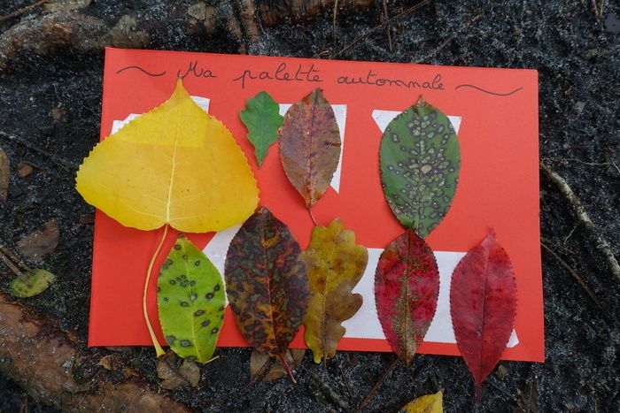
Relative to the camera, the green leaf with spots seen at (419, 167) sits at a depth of 38.3cm.
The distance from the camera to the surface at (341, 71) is 39.7cm.
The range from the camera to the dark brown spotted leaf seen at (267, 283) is 37.0cm.
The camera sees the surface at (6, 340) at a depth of 36.4cm.
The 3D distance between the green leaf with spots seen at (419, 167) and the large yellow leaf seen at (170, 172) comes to 13.8cm.
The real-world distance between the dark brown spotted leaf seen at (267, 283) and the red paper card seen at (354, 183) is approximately 7.7cm.
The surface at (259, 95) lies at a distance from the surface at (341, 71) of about 5.1cm.
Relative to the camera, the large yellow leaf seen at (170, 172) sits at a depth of 37.0cm.
